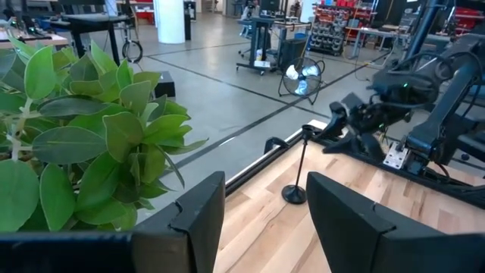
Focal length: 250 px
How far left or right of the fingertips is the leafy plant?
Probably 9.5 centimeters left.

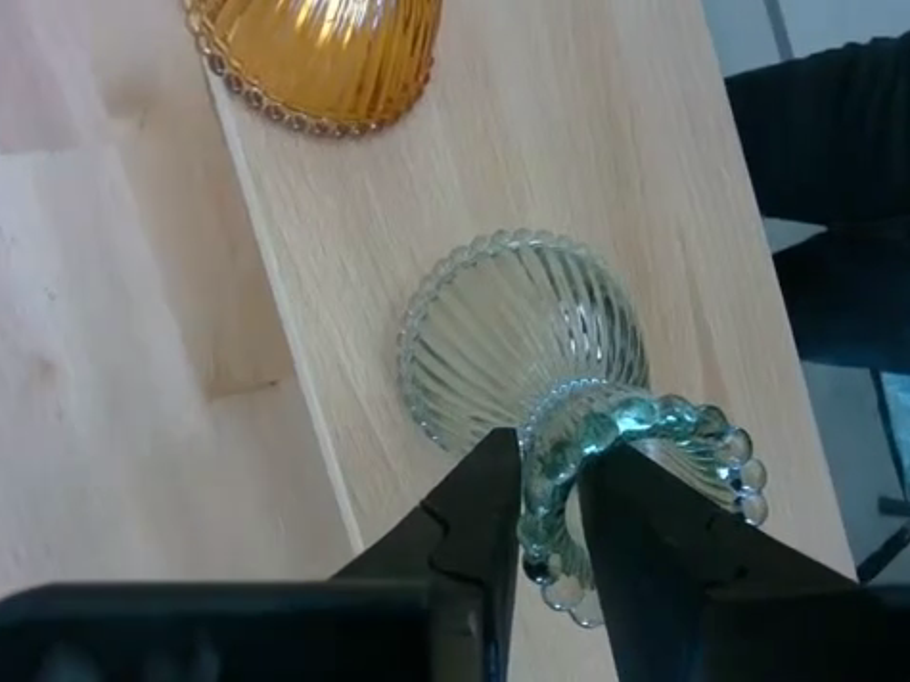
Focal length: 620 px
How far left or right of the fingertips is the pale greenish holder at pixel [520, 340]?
Probably 0.4 centimeters left.

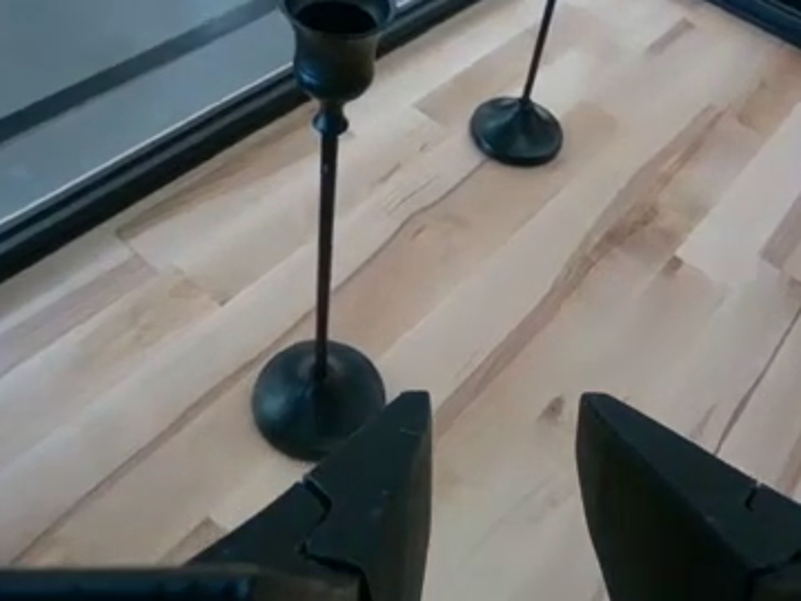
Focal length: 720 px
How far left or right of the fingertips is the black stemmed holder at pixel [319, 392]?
Probably 7.3 centimeters left.

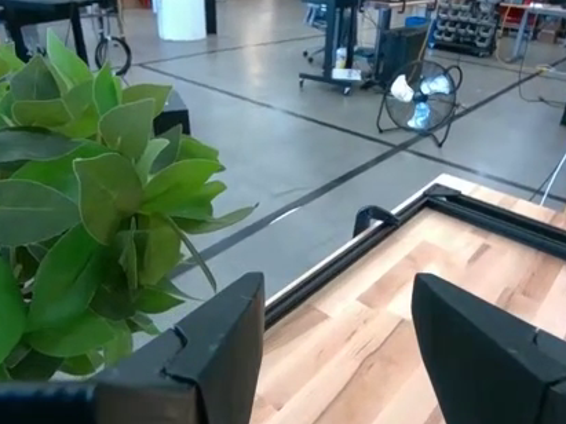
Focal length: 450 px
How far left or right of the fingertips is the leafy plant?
Probably 9.3 centimeters left.

